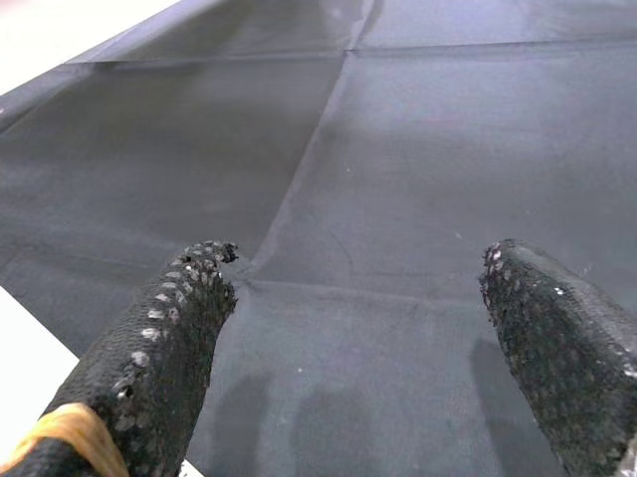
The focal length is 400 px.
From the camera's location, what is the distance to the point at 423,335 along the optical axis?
0.149 meters

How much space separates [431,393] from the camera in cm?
13.4

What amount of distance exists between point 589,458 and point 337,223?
135mm

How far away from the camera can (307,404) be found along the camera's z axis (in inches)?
5.30

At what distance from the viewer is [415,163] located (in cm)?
20.6

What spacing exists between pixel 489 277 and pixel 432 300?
0.221 ft

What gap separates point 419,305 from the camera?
15.8 cm

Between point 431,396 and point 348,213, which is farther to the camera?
point 348,213

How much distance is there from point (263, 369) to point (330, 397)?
0.027m

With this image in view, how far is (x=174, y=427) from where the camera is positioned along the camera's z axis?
0.066 metres

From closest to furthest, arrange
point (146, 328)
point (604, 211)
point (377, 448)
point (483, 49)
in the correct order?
point (146, 328)
point (377, 448)
point (604, 211)
point (483, 49)

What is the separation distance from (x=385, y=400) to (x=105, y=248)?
0.494 feet

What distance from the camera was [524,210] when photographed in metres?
0.177

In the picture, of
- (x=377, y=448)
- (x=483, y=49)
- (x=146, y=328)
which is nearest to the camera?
(x=146, y=328)

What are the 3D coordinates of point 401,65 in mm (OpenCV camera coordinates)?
(57, -115, 271)

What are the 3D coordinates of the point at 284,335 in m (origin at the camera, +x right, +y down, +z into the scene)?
(-0.013, 0.039, 0.156)

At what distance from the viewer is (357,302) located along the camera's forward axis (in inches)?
6.44

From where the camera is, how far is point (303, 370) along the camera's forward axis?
14.5 centimetres

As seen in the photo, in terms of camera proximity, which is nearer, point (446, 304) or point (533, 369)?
point (533, 369)

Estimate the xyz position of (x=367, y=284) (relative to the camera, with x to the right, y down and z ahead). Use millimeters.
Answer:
(21, 21, 167)

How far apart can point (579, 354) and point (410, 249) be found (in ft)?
0.363

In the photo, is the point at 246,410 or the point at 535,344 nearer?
the point at 535,344

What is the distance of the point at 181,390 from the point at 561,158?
200mm
